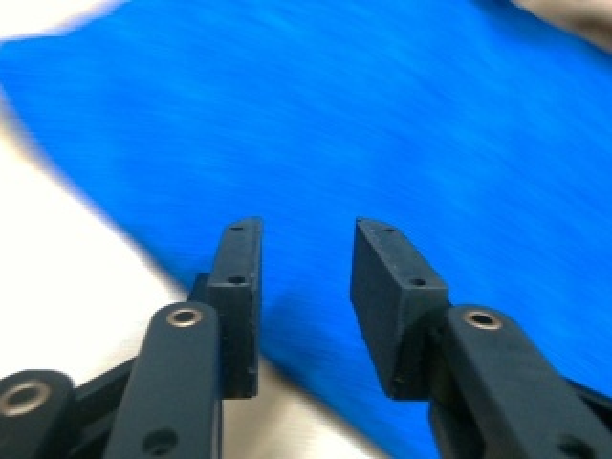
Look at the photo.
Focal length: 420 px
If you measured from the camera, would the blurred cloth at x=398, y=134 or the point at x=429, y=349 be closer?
the point at x=429, y=349
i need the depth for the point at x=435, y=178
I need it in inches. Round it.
around 8 in
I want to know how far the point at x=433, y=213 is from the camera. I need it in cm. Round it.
around 20 cm
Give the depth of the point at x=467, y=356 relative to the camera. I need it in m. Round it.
around 0.06 m
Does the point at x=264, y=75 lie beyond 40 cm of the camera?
no
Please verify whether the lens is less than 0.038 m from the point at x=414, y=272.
no
